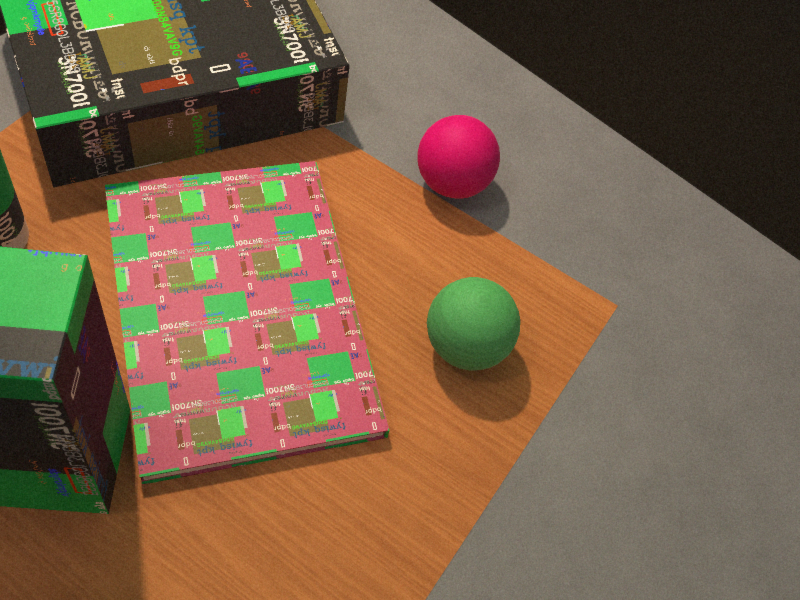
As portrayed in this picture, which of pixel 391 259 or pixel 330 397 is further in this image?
pixel 391 259

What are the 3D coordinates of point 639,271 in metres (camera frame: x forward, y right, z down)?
(0.629, 0.165, -0.020)

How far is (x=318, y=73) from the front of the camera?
61.4 centimetres

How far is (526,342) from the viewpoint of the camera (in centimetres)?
58.6

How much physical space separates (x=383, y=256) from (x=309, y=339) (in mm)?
88

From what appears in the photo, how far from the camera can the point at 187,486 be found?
1.661ft

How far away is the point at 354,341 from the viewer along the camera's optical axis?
0.556 m

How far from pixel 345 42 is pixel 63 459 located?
1.356 feet

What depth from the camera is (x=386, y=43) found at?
719 mm

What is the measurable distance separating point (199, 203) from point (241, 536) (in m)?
0.222

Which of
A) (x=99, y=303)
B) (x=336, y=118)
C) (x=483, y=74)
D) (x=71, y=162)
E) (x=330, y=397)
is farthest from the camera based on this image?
(x=483, y=74)

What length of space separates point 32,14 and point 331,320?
0.950 ft

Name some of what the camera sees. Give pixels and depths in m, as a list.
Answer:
- ball (458,156): 0.597 m

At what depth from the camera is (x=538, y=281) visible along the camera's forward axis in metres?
0.613

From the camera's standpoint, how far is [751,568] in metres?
0.523

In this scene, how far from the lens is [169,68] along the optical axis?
1.954 ft

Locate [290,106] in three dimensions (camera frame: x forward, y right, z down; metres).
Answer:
(0.630, -0.076, -0.134)

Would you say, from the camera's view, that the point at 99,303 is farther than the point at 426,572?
No
